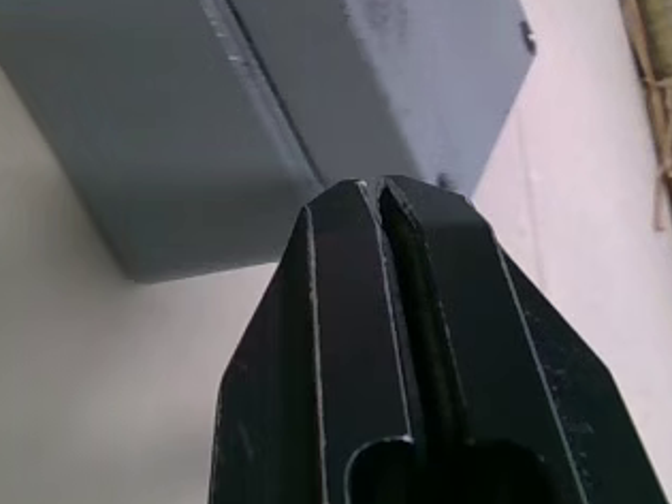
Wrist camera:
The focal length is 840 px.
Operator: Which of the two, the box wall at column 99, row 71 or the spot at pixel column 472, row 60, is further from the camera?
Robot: The spot at pixel column 472, row 60 is further.
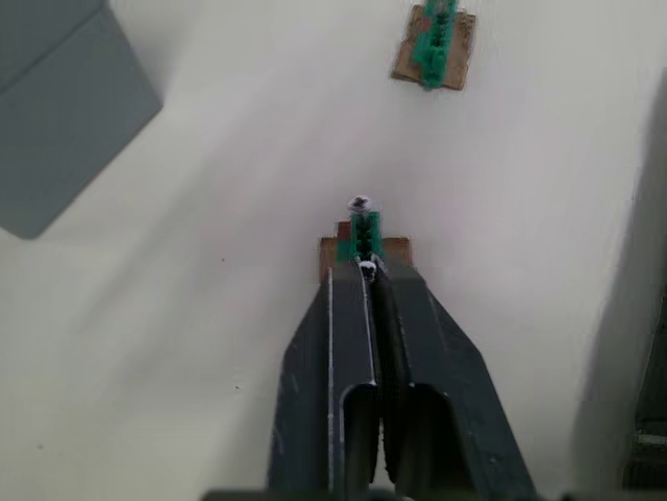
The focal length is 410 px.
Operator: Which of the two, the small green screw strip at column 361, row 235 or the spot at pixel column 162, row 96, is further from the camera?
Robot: The spot at pixel column 162, row 96 is further.
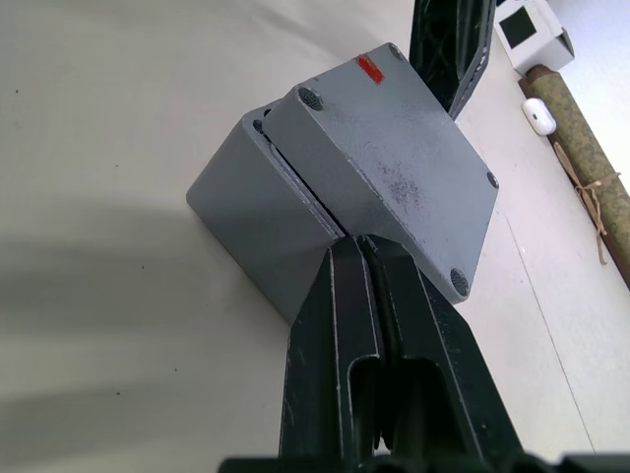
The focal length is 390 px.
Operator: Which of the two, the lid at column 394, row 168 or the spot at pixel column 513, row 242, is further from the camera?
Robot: The spot at pixel column 513, row 242 is further.
